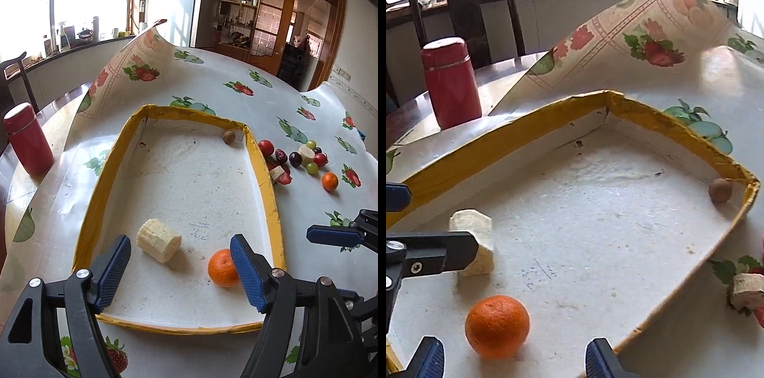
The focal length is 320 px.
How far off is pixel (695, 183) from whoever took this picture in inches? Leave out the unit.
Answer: 11
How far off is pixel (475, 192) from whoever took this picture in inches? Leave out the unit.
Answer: 11
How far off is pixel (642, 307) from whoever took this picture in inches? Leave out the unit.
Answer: 8
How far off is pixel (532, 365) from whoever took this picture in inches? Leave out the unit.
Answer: 6
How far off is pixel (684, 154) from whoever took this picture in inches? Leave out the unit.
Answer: 12
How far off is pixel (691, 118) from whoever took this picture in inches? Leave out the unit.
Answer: 14
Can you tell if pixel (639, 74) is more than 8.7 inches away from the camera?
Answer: yes
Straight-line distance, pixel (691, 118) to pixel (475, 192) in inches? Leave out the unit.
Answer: 10
